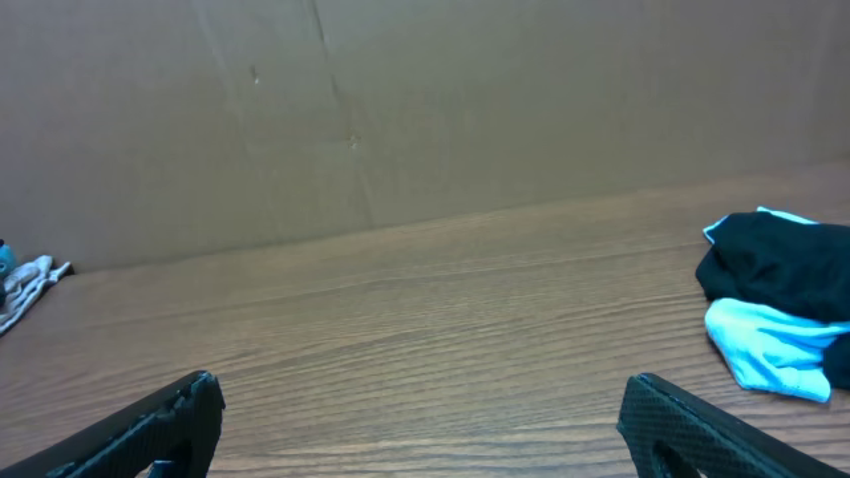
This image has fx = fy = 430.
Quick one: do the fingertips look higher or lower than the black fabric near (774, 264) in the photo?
lower
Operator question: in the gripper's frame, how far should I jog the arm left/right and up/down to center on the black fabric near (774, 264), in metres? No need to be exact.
0.28 metres to the right, 0.09 metres down
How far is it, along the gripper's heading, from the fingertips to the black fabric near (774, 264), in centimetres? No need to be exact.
23 centimetres
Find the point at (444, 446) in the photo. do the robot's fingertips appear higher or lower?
higher
